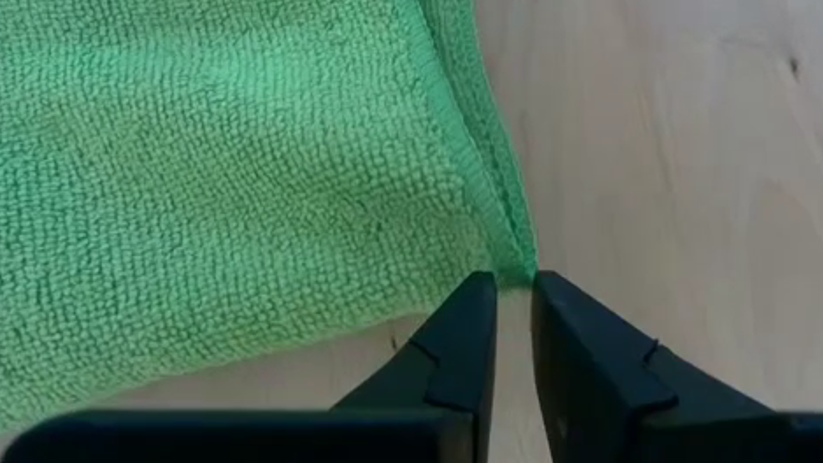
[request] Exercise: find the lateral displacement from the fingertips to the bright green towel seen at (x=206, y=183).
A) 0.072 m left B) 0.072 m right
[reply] A)
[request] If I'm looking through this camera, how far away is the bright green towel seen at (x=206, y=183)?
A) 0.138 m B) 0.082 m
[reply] A)
